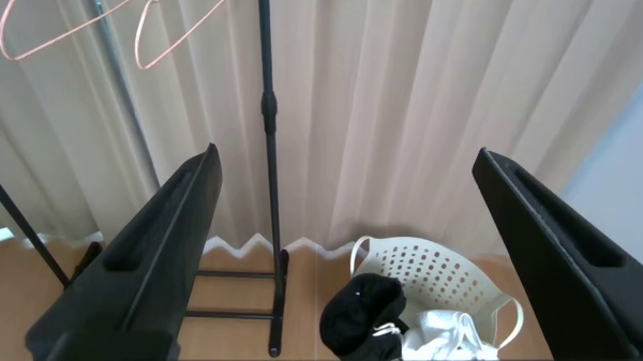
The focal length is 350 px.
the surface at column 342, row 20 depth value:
83.2 cm
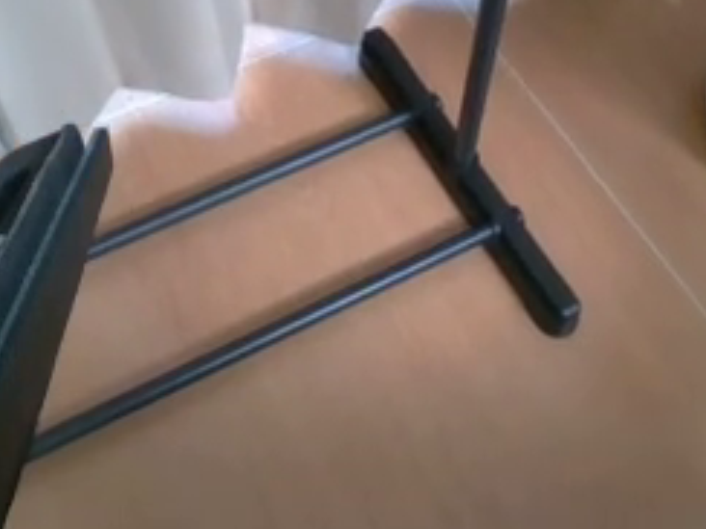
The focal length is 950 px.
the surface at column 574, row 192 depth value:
100.9 cm
